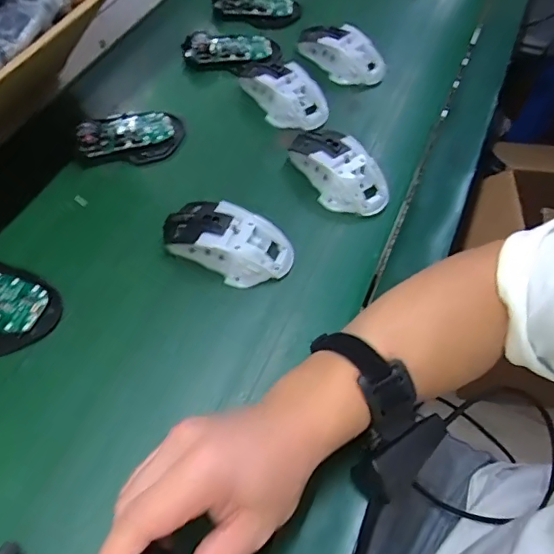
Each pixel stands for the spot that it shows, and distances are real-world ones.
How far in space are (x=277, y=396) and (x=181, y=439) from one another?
7.6 centimetres

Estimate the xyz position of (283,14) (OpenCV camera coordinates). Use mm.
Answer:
(8, -342, 655)

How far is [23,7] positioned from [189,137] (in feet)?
0.592

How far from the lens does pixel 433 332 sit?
337 millimetres

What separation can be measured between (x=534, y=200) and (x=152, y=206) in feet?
2.809

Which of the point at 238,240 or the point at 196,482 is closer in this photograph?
the point at 196,482

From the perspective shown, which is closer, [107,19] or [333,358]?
[333,358]

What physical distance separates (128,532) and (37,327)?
0.683 feet

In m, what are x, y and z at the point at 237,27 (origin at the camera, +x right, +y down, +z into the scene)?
(-0.051, -0.318, 0.643)

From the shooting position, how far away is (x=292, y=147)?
0.510 meters

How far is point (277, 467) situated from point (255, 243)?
0.202m

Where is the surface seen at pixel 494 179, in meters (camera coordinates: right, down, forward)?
(0.443, -0.198, 1.025)

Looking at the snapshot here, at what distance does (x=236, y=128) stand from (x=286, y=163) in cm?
7.5

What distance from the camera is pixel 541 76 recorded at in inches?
46.88

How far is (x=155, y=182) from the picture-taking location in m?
0.503

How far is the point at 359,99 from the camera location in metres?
0.583

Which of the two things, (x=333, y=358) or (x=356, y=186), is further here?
(x=356, y=186)

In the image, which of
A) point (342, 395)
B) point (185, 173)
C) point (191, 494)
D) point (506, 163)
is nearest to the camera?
point (191, 494)

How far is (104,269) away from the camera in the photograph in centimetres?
43.9

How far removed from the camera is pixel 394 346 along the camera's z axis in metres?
0.334

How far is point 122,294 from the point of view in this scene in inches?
16.72

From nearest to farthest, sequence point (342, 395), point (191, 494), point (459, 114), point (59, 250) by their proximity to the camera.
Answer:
1. point (191, 494)
2. point (342, 395)
3. point (59, 250)
4. point (459, 114)

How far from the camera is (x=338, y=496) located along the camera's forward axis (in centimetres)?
33.6
